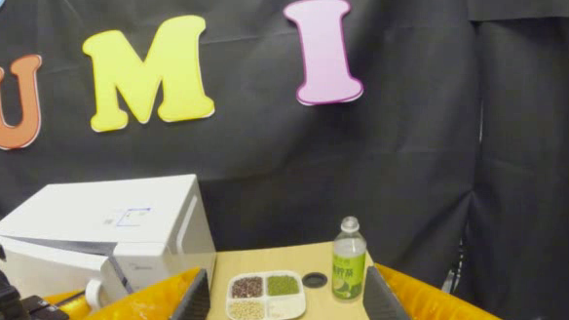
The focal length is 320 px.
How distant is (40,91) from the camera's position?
69.3cm

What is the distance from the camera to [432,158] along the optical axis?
0.818m

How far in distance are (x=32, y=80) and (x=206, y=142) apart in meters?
0.595

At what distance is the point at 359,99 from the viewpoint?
780mm

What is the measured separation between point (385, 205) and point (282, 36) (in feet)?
1.961

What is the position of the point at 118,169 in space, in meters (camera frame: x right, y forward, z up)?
(-0.470, 0.800, -0.033)

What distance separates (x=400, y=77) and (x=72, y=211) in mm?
846

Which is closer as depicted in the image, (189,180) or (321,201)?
(189,180)

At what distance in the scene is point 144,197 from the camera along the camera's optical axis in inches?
22.02

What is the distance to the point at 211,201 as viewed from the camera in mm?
842

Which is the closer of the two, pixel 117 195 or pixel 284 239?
pixel 117 195

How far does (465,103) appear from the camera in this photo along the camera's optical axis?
2.495 ft

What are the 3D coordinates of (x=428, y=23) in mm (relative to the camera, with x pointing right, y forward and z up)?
(391, 707, 410)

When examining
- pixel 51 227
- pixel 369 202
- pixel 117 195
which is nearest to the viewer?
pixel 51 227

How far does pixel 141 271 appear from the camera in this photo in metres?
0.391

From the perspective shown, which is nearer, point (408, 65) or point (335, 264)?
point (335, 264)

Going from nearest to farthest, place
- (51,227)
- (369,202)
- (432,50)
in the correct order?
(51,227) → (432,50) → (369,202)

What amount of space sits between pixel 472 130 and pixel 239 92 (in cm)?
66.4

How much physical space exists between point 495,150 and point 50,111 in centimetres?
126.7

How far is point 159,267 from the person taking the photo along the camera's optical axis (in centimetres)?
39.1

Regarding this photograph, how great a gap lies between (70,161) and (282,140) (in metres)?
0.626

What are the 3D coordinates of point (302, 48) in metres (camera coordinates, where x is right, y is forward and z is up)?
(0.047, 0.745, 0.319)

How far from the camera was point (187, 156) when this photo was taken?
815 mm
